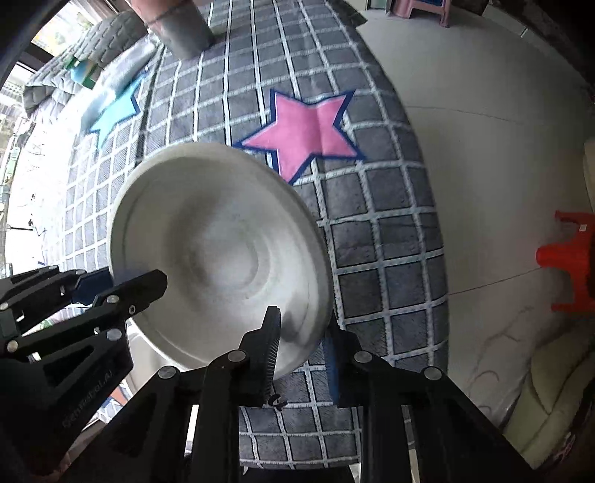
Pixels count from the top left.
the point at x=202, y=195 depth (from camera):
4.7 in
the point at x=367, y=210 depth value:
6.9 in
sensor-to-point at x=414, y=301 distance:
6.8 in
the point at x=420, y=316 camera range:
6.8 in
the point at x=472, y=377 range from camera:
26.3 in
